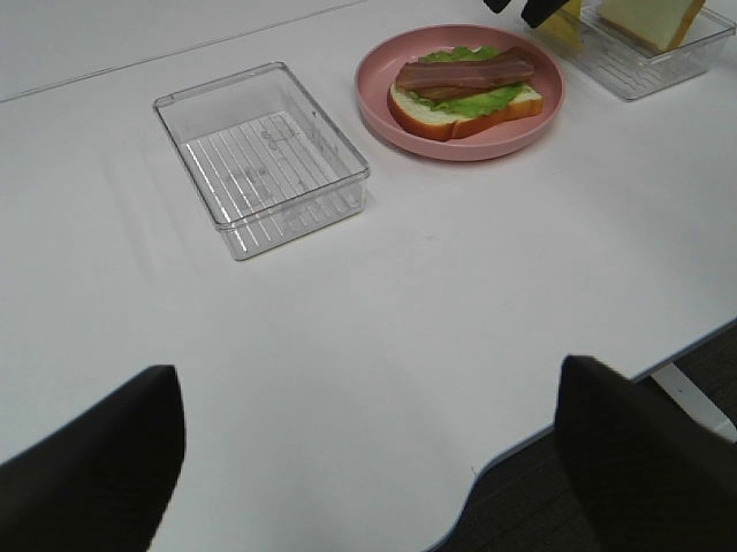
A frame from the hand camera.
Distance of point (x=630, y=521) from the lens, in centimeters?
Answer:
approx. 9.3cm
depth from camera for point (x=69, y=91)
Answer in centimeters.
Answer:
approx. 62.8cm
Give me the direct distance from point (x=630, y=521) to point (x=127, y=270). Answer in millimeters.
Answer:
approx. 438mm
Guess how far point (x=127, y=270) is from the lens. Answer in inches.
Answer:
approx. 18.2in
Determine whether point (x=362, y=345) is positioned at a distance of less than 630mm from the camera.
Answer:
yep
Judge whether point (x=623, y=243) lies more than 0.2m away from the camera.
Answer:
yep
